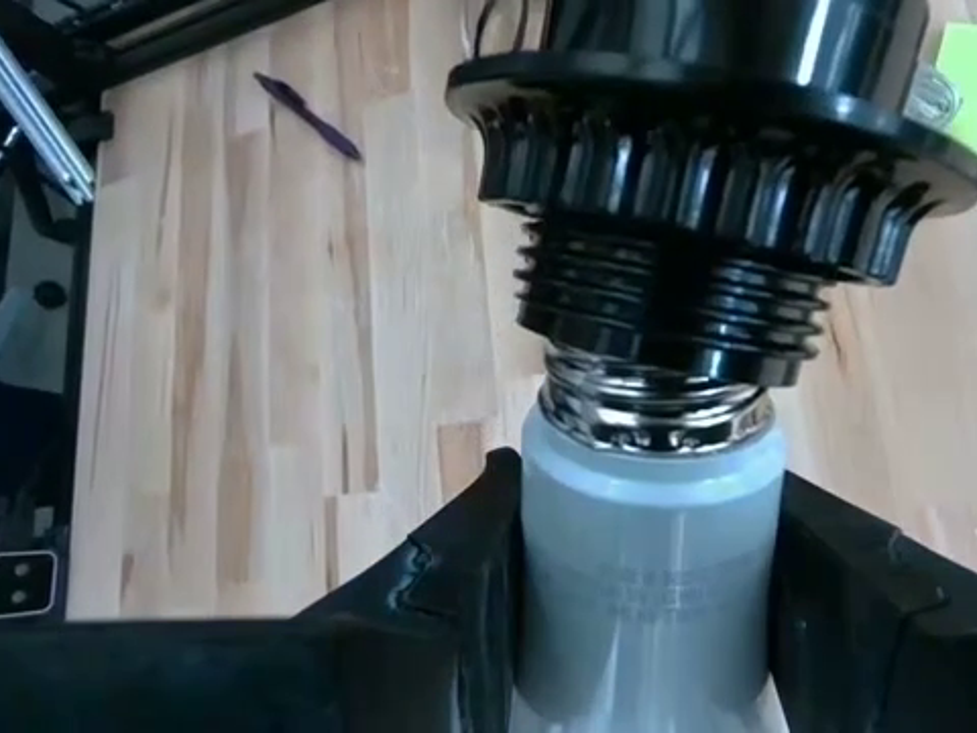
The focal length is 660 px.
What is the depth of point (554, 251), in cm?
7.7
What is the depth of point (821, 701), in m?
0.074
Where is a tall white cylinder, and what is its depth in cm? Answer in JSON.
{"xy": [650, 526], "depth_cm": 7.5}
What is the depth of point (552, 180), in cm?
7.3
